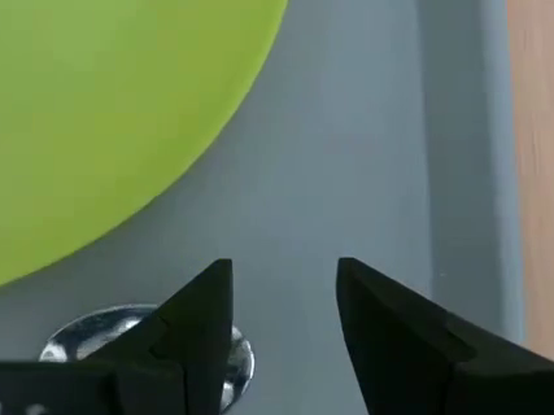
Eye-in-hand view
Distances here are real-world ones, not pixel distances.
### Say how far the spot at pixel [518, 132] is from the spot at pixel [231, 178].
They're about 12.9cm apart.

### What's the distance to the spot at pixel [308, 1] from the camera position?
15.3cm, roughly.

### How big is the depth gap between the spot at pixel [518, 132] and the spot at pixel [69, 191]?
7.9cm behind.

